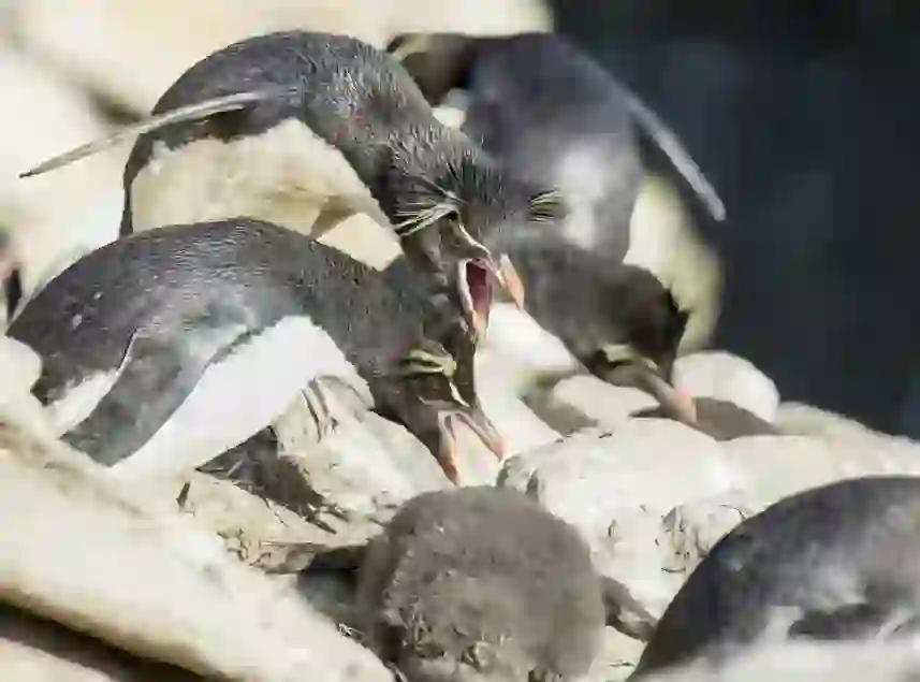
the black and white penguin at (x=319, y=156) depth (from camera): 1.7 m
